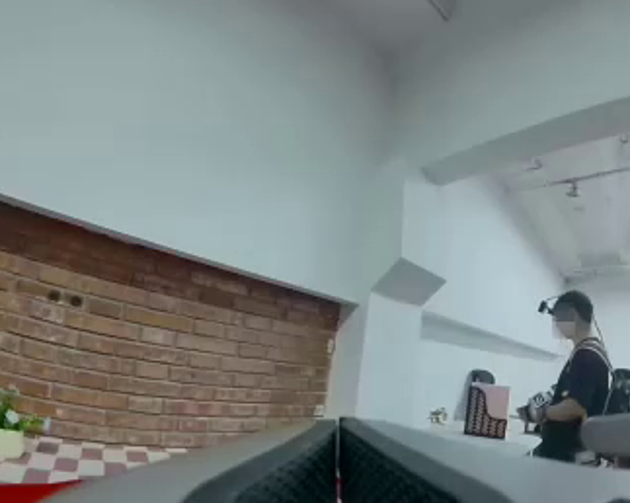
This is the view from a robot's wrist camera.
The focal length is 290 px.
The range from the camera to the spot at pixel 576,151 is 2.07 m.
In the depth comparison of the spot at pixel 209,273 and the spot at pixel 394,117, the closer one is the spot at pixel 209,273.
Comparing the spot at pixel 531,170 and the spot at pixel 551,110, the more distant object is the spot at pixel 531,170.
